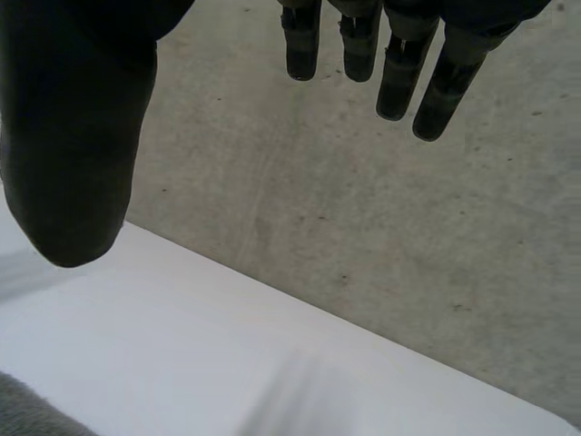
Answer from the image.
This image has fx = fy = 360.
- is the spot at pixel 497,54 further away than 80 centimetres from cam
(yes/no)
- No.
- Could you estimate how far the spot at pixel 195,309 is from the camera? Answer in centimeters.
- It's roughly 57 centimetres from the lens.
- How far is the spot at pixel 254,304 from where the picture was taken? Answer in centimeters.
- 63 centimetres, roughly.
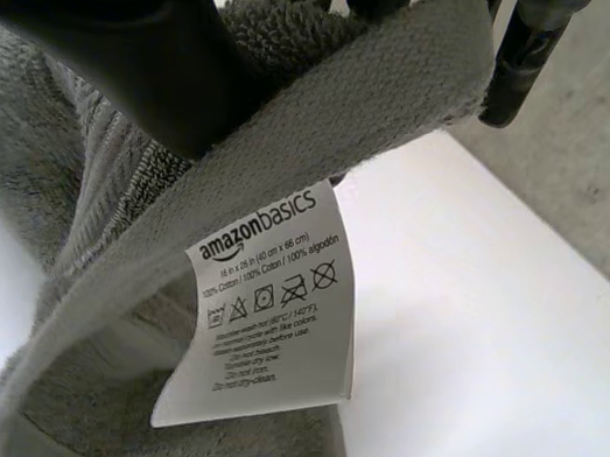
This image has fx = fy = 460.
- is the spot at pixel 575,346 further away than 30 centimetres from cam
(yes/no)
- Yes.
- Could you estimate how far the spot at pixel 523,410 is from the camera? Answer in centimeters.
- It's roughly 44 centimetres from the lens.
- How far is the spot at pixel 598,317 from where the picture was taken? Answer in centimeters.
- 55 centimetres, roughly.
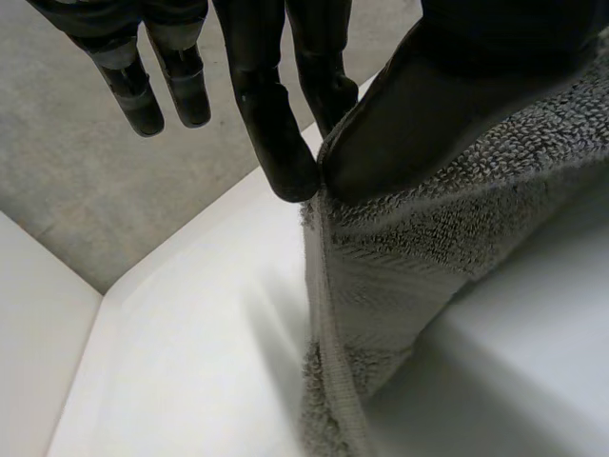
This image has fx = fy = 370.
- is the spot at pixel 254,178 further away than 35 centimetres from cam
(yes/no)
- Yes.
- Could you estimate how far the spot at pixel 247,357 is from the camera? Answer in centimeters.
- It's roughly 30 centimetres from the lens.
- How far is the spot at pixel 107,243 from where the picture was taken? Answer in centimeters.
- 65 centimetres, roughly.
